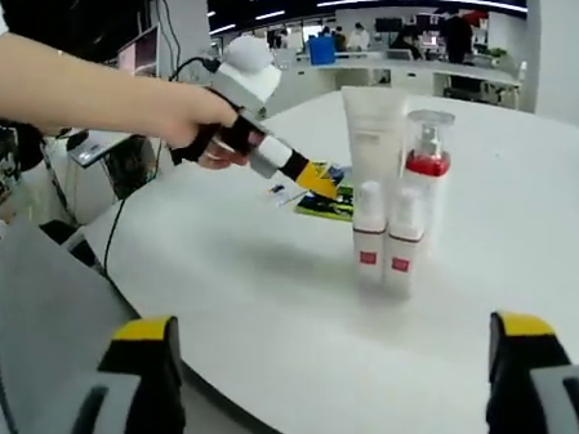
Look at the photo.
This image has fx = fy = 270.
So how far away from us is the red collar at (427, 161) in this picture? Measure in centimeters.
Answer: 20.0
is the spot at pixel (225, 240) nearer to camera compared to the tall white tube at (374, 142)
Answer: no
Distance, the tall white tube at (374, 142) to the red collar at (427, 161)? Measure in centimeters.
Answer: 5.0
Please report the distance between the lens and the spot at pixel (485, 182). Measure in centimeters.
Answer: 37.3
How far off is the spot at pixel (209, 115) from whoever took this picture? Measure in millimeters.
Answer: 242
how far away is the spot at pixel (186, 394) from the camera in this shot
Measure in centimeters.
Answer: 20.5
